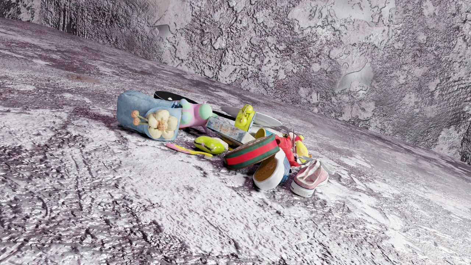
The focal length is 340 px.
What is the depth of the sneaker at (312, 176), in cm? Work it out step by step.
Opposite edges: (318, 158), (306, 197)
Real size across the line of sight ≈ 11.8 cm
Size in pixels = √((318 − 306)² + (197 − 158)²) = 41 px
Depth = focal length × real size / size in pixels = 340 × 11.8 / 41 = 97.9 cm
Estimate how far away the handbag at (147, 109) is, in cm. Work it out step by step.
Opposite edges: (117, 107), (179, 123)
Real size across the line of sight ≈ 18.5 cm
Size in pixels = √((179 − 117)² + (123 − 107)²) = 64 px
Depth = focal length × real size / size in pixels = 340 × 18.5 / 64 = 98.3 cm
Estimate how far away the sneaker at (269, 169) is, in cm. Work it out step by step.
Opposite edges: (255, 184), (288, 160)
Real size across the line of sight ≈ 11.1 cm
Size in pixels = √((288 − 255)² + (184 − 160)²) = 41 px
Depth = focal length × real size / size in pixels = 340 × 11.1 / 41 = 92.0 cm
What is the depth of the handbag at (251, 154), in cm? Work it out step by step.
Opposite edges: (225, 164), (276, 142)
Real size across the line of sight ≈ 15.9 cm
Size in pixels = √((276 − 225)² + (164 − 142)²) = 56 px
Depth = focal length × real size / size in pixels = 340 × 15.9 / 56 = 96.5 cm
